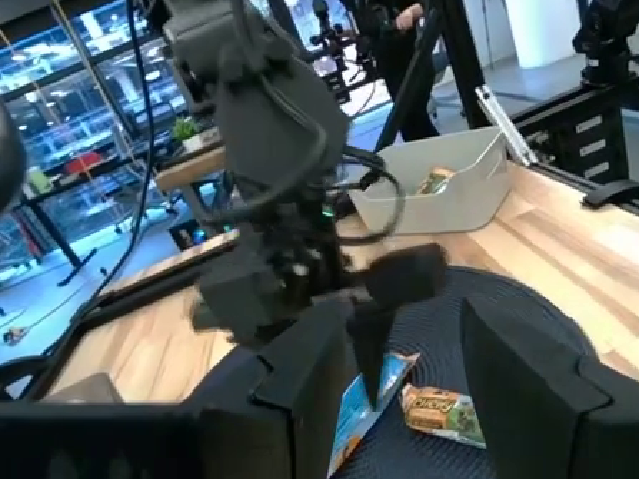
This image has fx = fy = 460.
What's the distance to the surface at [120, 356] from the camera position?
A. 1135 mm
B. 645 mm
B
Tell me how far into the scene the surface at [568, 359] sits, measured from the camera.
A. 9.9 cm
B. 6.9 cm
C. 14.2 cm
B
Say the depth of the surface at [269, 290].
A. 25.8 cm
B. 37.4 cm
A
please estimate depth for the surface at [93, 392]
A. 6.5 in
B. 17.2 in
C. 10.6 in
B
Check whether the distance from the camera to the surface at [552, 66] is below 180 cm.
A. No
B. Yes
A
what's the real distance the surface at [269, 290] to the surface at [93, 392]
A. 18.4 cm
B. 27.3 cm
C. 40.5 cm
B
